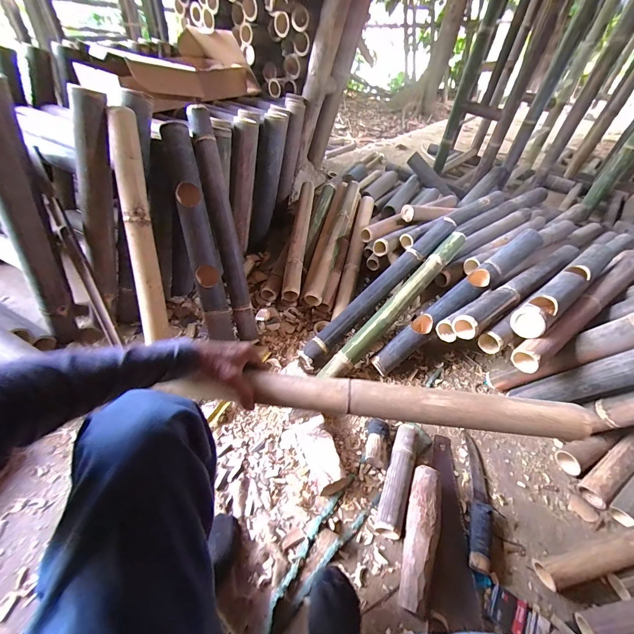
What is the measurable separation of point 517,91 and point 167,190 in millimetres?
1528

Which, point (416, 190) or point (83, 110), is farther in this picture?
point (416, 190)

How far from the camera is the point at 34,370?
31.0 centimetres

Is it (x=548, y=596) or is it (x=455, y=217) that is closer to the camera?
(x=548, y=596)

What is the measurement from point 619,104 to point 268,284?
2.189m

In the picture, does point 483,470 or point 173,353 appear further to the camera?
point 483,470

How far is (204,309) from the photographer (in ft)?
2.817

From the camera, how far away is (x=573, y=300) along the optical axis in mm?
758

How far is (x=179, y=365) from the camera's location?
418 millimetres

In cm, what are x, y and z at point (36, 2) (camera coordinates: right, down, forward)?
(-154.2, -172.9, 172.8)

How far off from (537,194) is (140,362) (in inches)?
67.21

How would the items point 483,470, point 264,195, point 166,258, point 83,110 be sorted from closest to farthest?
1. point 83,110
2. point 483,470
3. point 166,258
4. point 264,195

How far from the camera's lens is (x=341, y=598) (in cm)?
54.9

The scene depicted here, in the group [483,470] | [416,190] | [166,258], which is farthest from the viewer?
[416,190]

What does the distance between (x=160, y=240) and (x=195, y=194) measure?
246 mm

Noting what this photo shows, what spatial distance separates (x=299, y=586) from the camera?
592 millimetres

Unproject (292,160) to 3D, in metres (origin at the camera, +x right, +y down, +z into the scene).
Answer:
(-0.101, -0.633, 1.277)

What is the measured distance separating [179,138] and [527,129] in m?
1.551

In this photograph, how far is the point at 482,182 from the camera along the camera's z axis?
158.2 cm

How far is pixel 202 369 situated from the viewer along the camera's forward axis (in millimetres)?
438

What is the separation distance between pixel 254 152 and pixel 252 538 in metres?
1.070

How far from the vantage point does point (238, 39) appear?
1.212 metres

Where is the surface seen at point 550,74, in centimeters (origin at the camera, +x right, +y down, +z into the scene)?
(98.7, -102.5, 133.5)
